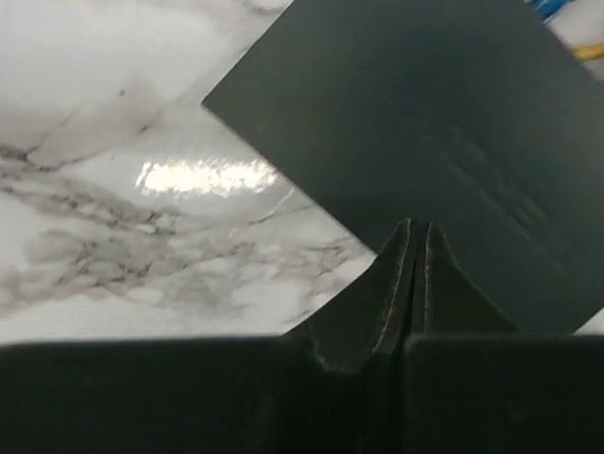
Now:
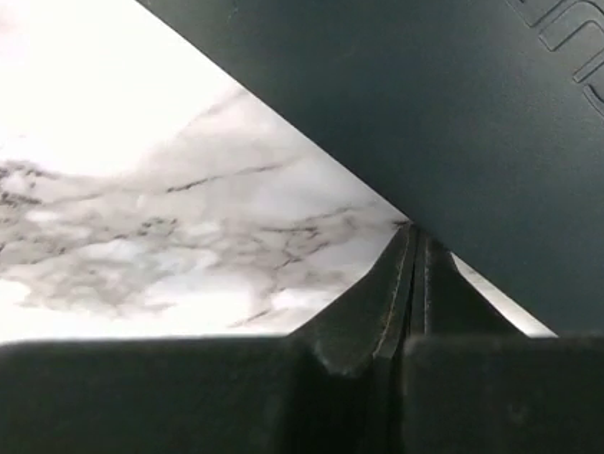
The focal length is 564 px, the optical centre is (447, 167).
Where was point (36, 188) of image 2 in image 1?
[174, 224]
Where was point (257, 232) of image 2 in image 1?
[303, 250]
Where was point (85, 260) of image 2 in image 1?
[197, 273]
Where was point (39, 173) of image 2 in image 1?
[177, 214]
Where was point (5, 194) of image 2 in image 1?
[157, 228]
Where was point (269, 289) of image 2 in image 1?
[310, 293]
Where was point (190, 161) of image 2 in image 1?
[263, 204]
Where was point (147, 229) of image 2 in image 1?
[236, 250]
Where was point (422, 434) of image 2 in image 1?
on the gripper
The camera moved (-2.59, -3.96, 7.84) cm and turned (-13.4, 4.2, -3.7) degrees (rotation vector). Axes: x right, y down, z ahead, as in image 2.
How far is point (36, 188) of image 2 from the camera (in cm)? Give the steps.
In image 1: (174, 224)
Lens distortion: small
With the camera's turn undone = (174, 224) rotated by (13.4, -4.2, 3.7) degrees = (120, 71)
Disparity in y = 71 - 188 = -117 px
Pixels from centre = 71 - 167 = -96 px
Depth = (focal length * move down - pixels from centre * move ahead) / disparity = (564 * (-3.96) - (-96) * 7.84) / (-117) = (-2233.44 - (-752.64)) / (-117) = -1480.8 / (-117) = 12.7 cm
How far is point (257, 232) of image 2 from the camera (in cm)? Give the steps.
In image 1: (303, 250)
Lens distortion: small
With the camera's turn undone = (303, 250) rotated by (13.4, -4.2, 3.7) degrees = (258, 107)
Disparity in y = 107 - 232 = -125 px
Pixels from centre = 107 - 167 = -60 px
Depth = (focal length * move down - pixels from centre * move ahead) / disparity = (564 * (-3.96) - (-60) * 7.84) / (-125) = (-2233.44 - (-470.4)) / (-125) = -1763.04 / (-125) = 14.1 cm
